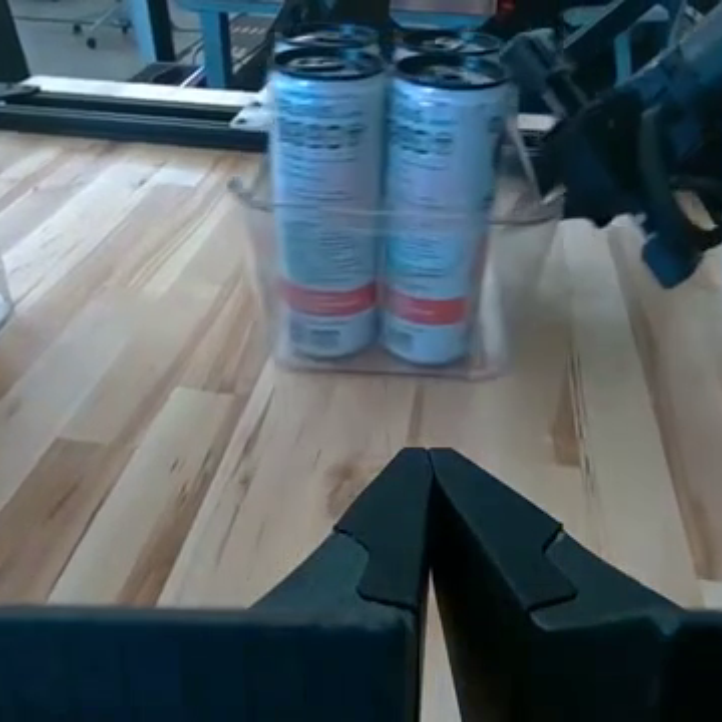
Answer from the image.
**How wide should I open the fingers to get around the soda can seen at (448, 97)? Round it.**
approx. 5 cm

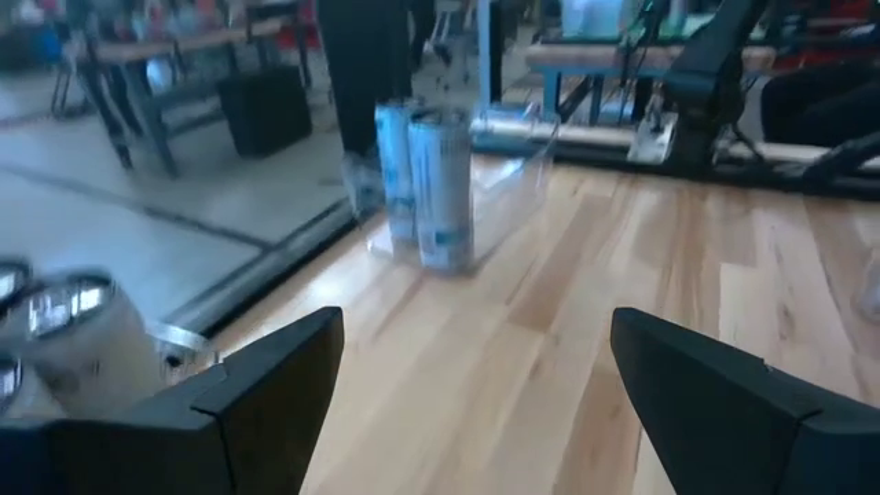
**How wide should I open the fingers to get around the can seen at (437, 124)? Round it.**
approx. 5 cm

